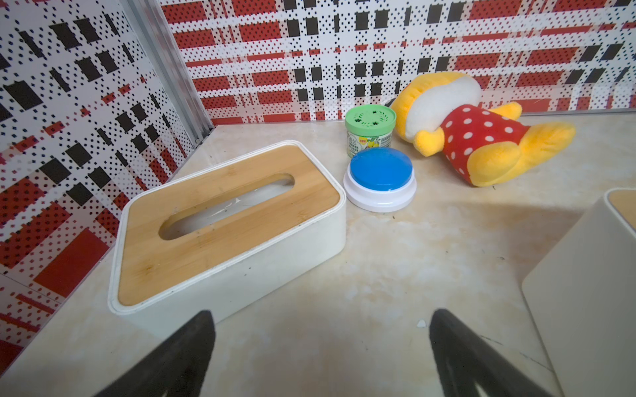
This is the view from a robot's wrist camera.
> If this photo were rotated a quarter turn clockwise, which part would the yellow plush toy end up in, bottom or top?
bottom
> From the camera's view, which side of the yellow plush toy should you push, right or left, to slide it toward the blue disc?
right
